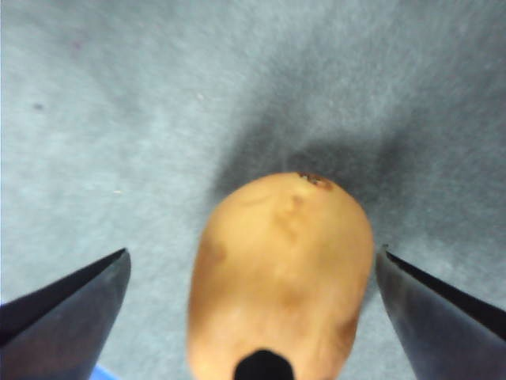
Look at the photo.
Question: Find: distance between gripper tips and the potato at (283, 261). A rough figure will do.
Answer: About 3 centimeters.

